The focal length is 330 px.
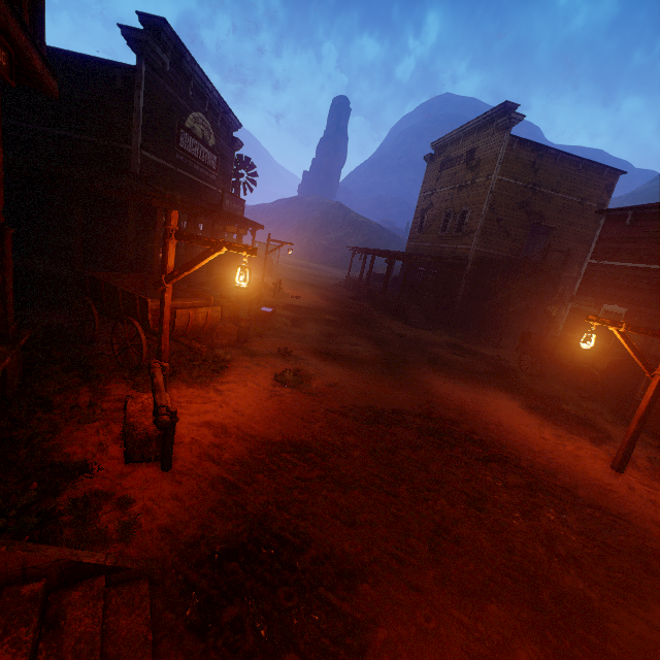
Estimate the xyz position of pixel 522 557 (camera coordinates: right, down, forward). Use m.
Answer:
(2.51, 2.96, 4.30)

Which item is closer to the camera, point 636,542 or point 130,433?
point 130,433

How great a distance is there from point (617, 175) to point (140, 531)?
2784 cm

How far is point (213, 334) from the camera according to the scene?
8086 mm

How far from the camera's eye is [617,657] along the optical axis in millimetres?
3322

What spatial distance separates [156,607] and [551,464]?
719 cm

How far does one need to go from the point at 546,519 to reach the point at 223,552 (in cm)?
479

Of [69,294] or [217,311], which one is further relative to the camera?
[69,294]

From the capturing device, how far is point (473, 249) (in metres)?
19.6

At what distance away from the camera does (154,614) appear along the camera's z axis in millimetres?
2871

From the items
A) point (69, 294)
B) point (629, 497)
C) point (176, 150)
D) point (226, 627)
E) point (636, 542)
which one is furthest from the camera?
point (176, 150)

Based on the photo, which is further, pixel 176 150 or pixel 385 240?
pixel 385 240

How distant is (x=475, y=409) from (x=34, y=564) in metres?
8.75

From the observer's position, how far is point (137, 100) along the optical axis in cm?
1018

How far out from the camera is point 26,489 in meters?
3.69

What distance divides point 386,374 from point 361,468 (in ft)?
15.9

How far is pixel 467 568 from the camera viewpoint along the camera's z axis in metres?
3.95

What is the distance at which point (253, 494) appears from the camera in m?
4.40

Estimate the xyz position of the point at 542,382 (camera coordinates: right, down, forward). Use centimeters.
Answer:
(825, 202, 1278)

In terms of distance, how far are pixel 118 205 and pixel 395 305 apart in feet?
47.0

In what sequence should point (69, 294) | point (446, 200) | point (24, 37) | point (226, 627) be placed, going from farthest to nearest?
point (446, 200) > point (69, 294) > point (24, 37) > point (226, 627)

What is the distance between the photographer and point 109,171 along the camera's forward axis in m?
10.3

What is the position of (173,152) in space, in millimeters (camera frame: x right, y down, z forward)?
(-6059, -6898, 12797)
